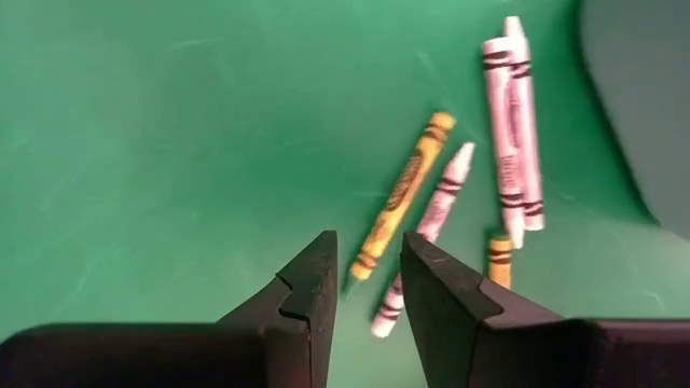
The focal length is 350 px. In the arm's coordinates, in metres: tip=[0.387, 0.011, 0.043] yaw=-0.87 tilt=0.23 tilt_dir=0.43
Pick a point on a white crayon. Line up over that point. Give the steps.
White crayon: pixel (497, 46)
Spot straight below the gripper: (359, 221)
Error right in the image ≈ 0.056 m
Error up in the image ≈ 0.074 m
Image right, in the arm's axes = (cos(yaw), sin(yaw)) = (cos(-0.87), sin(-0.87)) = (0.645, -0.764)
Image up, in the arm's axes = (-sin(yaw), cos(yaw)) = (0.764, 0.645)
Move = error right · image right + error up · image up = 0.056 · (0.645, -0.764) + 0.074 · (0.764, 0.645) = (0.093, 0.005) m
Target = tip + move = (0.387, 0.011) + (0.093, 0.005) = (0.480, 0.016) m
Length of the move = √(0.093² + 0.005²) = 0.093 m
Lined up before moving (within 0.02 m)? 0.093 ≥ 0.02, so no
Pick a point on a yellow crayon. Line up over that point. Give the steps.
Yellow crayon: pixel (429, 144)
Spot straight below the gripper: (359, 221)
Error right in the image ≈ 0.029 m
Error up in the image ≈ 0.034 m
Image right, in the arm's axes = (cos(yaw), sin(yaw)) = (cos(-0.87), sin(-0.87)) = (0.645, -0.764)
Image up, in the arm's axes = (-sin(yaw), cos(yaw)) = (0.764, 0.645)
Move = error right · image right + error up · image up = 0.029 · (0.645, -0.764) + 0.034 · (0.764, 0.645) = (0.045, 0.000) m
Target = tip + move = (0.387, 0.011) + (0.045, 0.000) = (0.432, 0.011) m
Length of the move = √(0.045² + 0.000²) = 0.045 m
Lined up before moving (within 0.02 m)? 0.045 ≥ 0.02, so no
